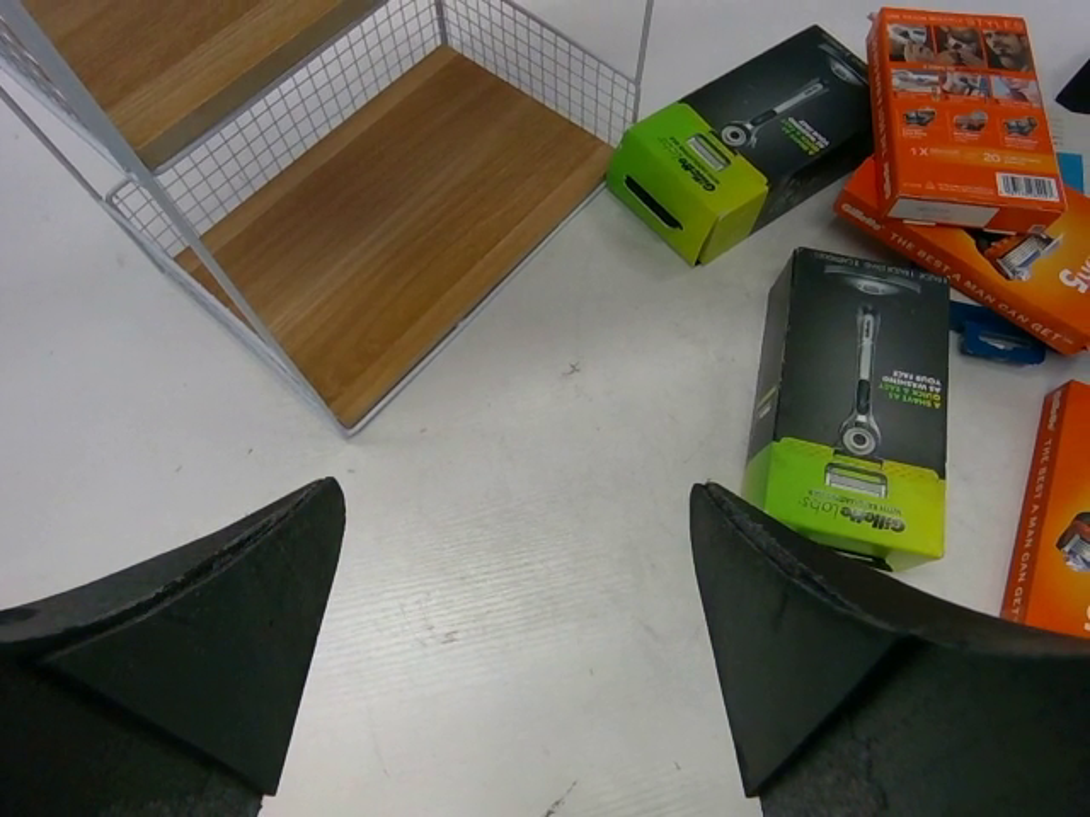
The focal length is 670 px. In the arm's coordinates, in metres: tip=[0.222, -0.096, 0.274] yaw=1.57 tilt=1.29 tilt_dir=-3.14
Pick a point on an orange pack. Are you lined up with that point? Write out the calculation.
Orange pack: pixel (963, 140)
Spot straight below the gripper: (536, 624)
Gap right in the image ≈ 0.263 m
Gap up in the image ≈ 0.283 m
Image right, in the arm's axes = (cos(yaw), sin(yaw)) = (cos(1.57), sin(1.57)) = (0.001, 1.000)
Image up, in the arm's axes = (-sin(yaw), cos(yaw)) = (-1.000, 0.001)
Move = gap right * image right + gap up * image up = 0.263 * (0.001, 1.000) + 0.283 * (-1.000, 0.001) = (-0.283, 0.263) m
Target = tip + move = (0.222, -0.096) + (-0.283, 0.263) = (-0.061, 0.167) m
Distance to move = sqrt((-0.283)^2 + 0.263^2) = 0.386 m
Lined up (within 0.02 m)? 0.386 >= 0.02, so no
